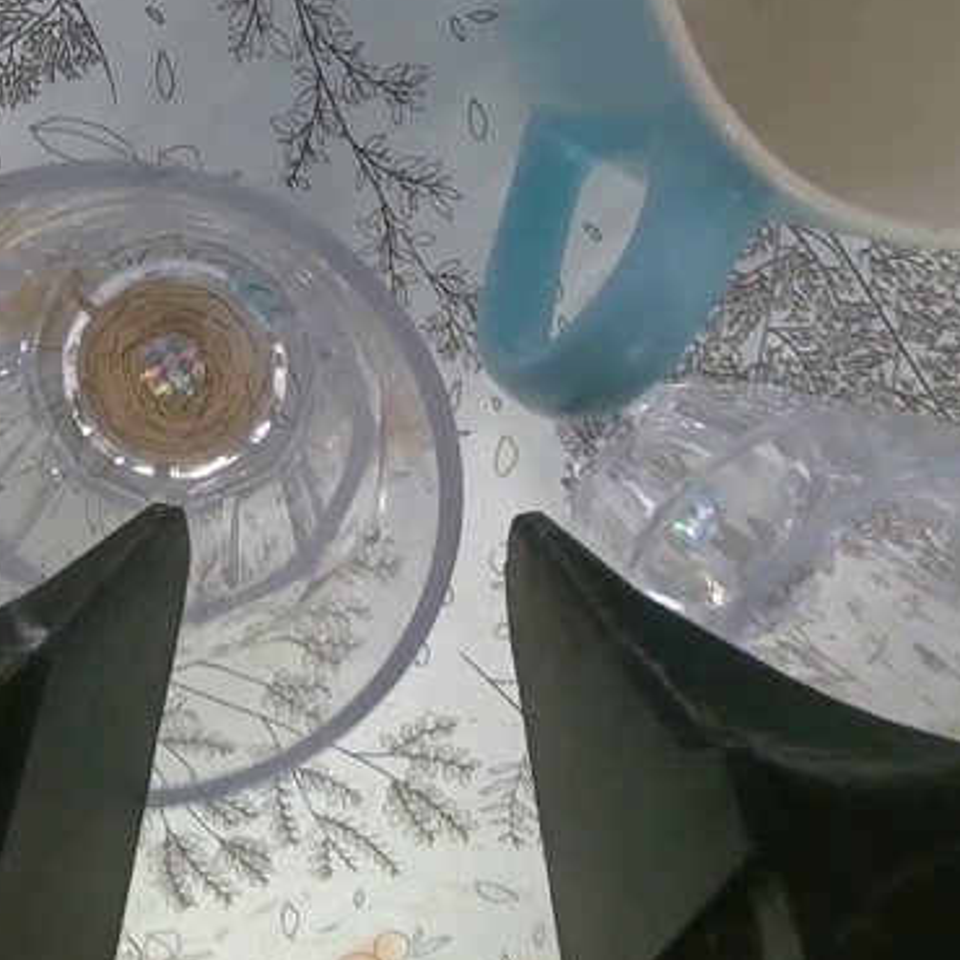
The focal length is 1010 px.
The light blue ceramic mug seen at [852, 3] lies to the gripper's right.
